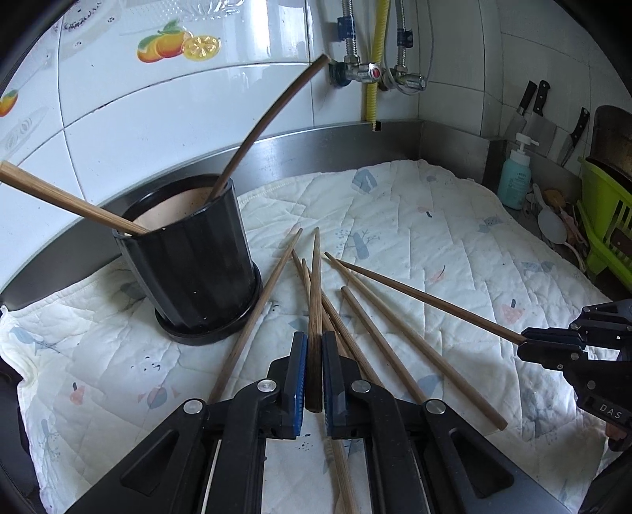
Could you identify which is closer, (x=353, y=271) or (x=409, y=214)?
(x=353, y=271)

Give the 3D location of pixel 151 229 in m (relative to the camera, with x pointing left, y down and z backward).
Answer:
(0.152, -0.042, -0.185)

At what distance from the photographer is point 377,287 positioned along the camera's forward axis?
0.747ft

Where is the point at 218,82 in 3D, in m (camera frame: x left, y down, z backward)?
(0.116, -0.228, -0.204)

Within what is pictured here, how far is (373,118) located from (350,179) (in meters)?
0.145

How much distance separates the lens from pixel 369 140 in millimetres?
373

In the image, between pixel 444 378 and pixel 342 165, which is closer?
pixel 444 378

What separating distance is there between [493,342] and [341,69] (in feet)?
1.328

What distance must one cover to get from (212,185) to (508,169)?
525 millimetres

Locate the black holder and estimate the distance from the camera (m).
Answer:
[190, 261], 0.145 m

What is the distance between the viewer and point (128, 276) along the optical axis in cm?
21.8

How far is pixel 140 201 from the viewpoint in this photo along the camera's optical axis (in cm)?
17.1

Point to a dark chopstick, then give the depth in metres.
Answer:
(315, 301), 0.162 metres

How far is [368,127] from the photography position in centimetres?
35.8

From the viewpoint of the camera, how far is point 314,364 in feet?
0.376

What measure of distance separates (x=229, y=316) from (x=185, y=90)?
254 mm

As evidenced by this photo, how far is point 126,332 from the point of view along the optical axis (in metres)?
0.192

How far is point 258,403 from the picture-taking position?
7.1 cm

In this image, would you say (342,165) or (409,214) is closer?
(409,214)
